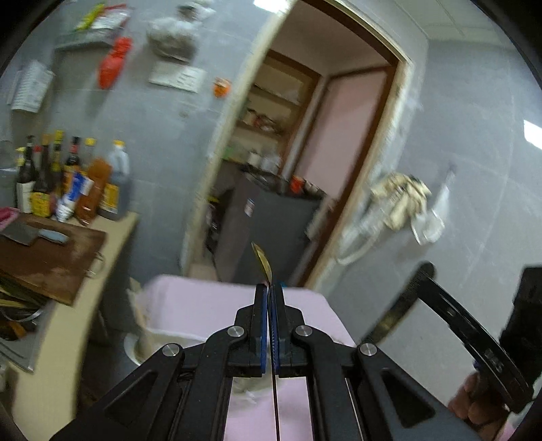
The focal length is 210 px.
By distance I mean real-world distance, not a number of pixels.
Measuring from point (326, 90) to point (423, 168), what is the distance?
141.6 cm

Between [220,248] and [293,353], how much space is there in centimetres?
167.1

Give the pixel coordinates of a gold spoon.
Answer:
(262, 263)

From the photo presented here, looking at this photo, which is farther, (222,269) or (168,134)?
(222,269)

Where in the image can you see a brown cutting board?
(51, 257)

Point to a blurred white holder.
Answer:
(155, 341)

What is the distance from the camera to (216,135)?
0.63 meters

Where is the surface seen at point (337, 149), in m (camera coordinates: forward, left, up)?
(1.402, -0.517, 0.645)

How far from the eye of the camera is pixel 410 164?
81.1 cm

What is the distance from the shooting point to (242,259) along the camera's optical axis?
1.35 meters

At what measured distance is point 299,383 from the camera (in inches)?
13.07

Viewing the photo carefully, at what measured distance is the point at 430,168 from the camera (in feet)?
2.30

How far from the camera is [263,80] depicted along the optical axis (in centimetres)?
164.4

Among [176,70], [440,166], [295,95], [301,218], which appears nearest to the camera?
[176,70]

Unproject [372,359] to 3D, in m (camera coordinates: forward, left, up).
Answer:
(0.060, -0.038, -0.045)

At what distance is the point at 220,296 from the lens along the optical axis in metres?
0.47

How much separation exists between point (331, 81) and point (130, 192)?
195.5 centimetres

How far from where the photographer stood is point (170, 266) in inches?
31.83

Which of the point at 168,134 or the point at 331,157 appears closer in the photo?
the point at 168,134

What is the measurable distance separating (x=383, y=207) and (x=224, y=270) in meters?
1.18
